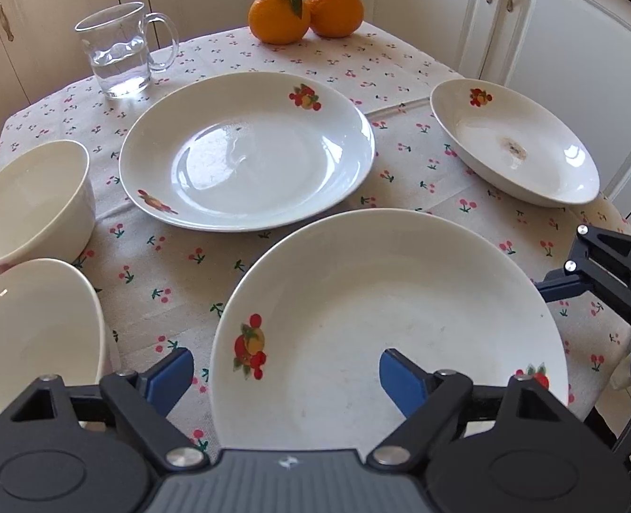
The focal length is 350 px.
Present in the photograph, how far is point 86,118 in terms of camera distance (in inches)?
11.73

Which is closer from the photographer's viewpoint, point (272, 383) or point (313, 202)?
point (272, 383)

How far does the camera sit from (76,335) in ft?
0.526

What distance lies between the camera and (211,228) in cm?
18.1

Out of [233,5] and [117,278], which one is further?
[233,5]

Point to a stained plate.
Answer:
(514,142)

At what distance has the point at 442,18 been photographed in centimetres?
84.8

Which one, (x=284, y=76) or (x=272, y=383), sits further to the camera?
(x=284, y=76)

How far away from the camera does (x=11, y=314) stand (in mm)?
136

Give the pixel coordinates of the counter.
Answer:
(178, 279)

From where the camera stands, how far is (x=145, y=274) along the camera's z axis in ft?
0.658

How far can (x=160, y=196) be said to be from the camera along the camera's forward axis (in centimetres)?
22.1

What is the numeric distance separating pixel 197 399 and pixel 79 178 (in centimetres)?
16.8

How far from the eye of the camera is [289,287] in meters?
0.179

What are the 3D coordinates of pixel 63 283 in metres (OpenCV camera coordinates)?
(-0.127, 0.013, 0.144)

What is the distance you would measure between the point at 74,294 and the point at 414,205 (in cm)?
22.1

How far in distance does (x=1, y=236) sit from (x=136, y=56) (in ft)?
0.764

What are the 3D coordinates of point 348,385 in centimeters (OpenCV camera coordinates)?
(1.7, 6.6, 17.2)

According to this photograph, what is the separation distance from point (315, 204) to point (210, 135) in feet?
0.410
